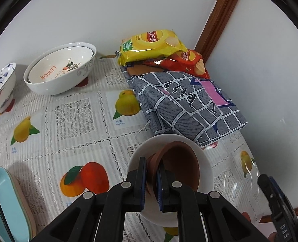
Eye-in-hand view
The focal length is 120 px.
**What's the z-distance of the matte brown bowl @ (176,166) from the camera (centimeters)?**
It's about 12.7 centimeters away.

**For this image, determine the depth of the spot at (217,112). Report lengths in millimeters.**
The depth is 268 millimeters.

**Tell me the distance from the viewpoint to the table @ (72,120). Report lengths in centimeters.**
20.2 centimeters from the camera.

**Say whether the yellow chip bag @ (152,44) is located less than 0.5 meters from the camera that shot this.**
Yep.

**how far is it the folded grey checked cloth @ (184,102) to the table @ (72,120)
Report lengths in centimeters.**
About 23.0 centimeters, straight-line.

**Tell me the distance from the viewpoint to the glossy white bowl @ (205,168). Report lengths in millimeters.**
It's 154 millimeters away.

